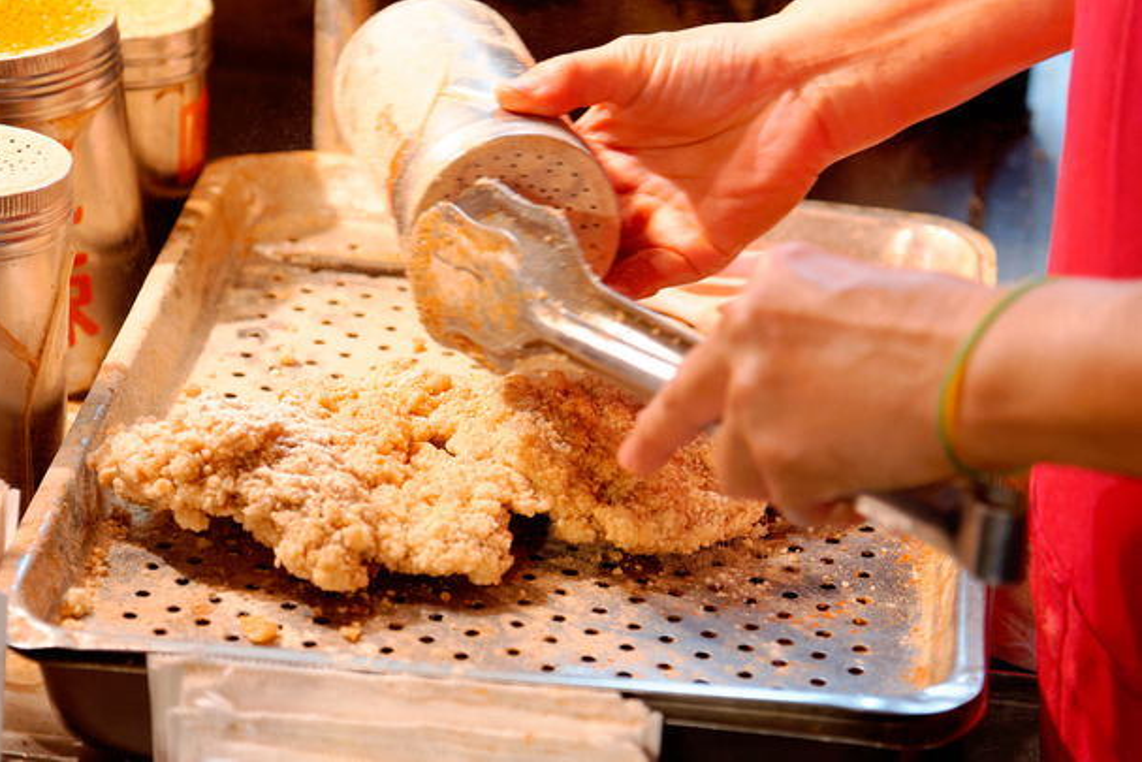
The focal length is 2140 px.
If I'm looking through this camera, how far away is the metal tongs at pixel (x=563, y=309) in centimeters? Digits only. 67.4
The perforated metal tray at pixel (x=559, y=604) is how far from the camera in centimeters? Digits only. 70.4
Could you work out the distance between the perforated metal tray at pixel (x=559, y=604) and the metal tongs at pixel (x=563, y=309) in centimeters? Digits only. 10.1
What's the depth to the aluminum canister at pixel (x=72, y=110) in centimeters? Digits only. 82.6
